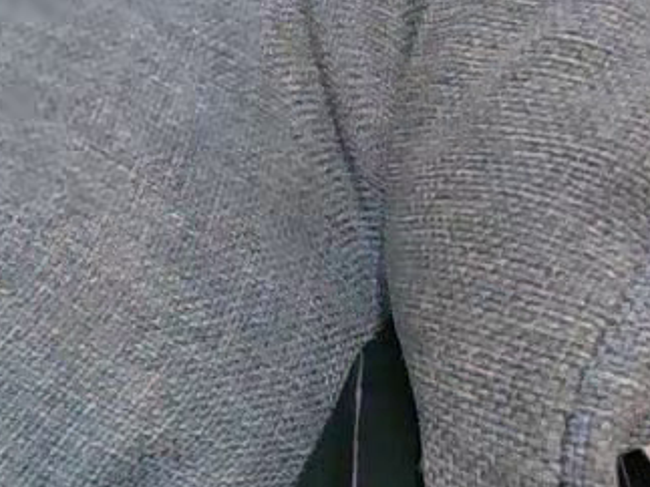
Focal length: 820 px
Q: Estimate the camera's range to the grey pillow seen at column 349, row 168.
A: 11.3 cm
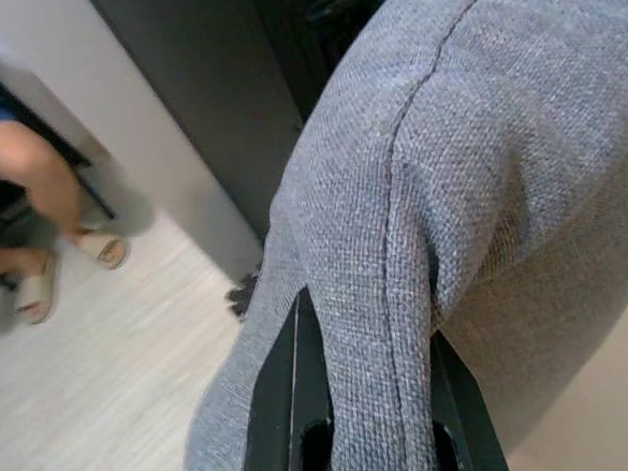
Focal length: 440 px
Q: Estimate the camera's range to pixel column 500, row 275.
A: 10.0 cm
